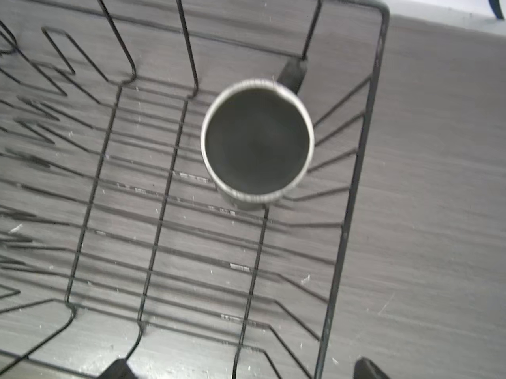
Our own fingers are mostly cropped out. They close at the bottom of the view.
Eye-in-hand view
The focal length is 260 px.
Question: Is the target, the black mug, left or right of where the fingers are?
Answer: right

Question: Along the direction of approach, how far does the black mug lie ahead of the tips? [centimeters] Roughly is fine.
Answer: 13

